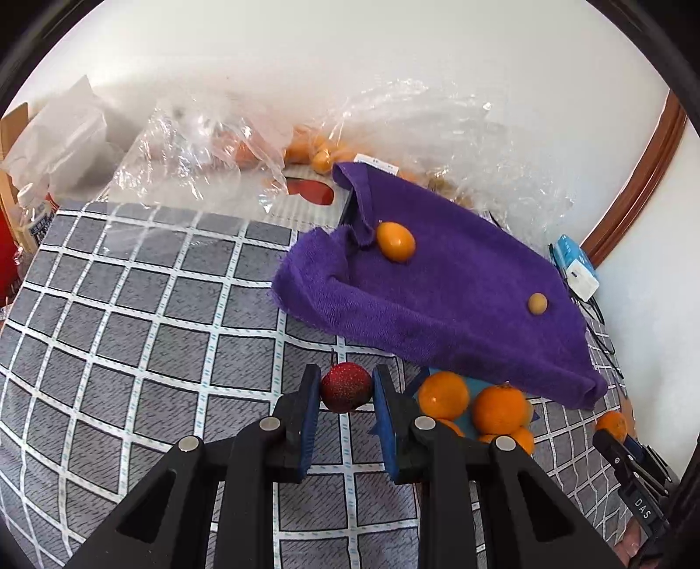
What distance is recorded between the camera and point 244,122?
0.725 ft

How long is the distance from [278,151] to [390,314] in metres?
0.19

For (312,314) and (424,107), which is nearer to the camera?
(312,314)

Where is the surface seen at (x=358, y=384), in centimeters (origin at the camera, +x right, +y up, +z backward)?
(0.5, -3.3, -10.7)

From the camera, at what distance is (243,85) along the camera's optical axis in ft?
0.92

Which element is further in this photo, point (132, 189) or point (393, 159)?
point (393, 159)

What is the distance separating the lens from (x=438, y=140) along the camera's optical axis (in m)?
0.33

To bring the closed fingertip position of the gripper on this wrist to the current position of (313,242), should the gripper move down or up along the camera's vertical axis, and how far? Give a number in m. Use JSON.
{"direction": "up", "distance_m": 0.072}

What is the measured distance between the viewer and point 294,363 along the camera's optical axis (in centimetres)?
15.9

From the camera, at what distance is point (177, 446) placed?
2.38 inches

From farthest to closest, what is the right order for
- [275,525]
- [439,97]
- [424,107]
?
[424,107] > [439,97] > [275,525]

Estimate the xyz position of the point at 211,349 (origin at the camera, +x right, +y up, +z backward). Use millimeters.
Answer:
(-81, -27, -147)

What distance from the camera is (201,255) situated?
17.9cm

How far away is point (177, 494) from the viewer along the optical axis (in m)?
0.04

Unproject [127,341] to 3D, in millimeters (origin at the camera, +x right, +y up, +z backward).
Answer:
(-138, -24, -127)

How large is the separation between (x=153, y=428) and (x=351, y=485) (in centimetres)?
11.4

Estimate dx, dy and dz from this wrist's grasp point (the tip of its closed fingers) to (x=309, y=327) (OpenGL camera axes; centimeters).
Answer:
(-2.5, 1.9, -5.0)

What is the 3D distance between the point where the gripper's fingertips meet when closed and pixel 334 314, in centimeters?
4.8

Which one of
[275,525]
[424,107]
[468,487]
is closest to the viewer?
[468,487]

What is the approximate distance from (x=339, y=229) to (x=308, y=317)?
0.07 metres

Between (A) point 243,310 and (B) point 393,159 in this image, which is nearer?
(A) point 243,310

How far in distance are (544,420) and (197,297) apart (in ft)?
1.05

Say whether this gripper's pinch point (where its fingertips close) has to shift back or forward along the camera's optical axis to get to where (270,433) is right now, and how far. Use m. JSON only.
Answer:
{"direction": "back", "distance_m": 0.059}

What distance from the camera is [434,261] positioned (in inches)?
10.43

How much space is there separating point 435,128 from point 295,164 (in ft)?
0.68

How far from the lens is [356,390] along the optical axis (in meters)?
0.10

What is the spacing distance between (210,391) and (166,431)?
37mm
